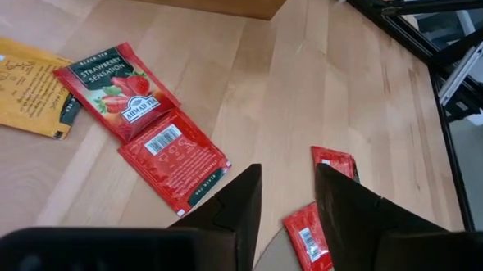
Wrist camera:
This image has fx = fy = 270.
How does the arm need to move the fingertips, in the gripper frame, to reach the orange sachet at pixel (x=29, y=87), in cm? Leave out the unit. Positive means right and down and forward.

(-17.9, -1.8, +8.9)

